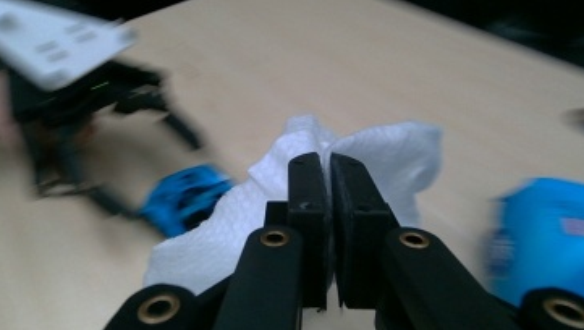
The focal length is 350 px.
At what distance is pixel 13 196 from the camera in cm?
30.2

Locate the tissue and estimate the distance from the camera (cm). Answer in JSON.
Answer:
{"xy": [382, 148], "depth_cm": 10.7}

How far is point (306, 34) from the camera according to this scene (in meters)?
0.494

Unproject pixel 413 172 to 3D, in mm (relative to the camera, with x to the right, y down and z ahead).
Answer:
(39, 2, 115)

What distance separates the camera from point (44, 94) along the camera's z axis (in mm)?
231

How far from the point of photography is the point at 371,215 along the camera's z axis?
0.234ft

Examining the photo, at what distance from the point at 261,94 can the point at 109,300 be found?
252mm

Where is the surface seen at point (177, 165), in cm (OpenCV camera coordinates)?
(-10.7, 0.1, 32.8)

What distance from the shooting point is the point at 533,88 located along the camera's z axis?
0.404 meters

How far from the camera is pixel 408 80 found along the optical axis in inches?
16.42

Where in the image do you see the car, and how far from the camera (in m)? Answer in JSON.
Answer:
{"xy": [183, 196], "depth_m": 0.273}

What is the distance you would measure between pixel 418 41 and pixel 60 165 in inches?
17.48

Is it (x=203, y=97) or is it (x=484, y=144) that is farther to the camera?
(x=203, y=97)

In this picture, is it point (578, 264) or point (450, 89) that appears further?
point (450, 89)

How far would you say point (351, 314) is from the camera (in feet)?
0.778

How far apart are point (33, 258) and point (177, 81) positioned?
0.237 m

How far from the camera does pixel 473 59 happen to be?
0.448m

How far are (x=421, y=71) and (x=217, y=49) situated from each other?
0.266 meters

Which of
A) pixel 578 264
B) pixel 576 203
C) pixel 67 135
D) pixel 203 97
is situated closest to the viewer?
pixel 578 264
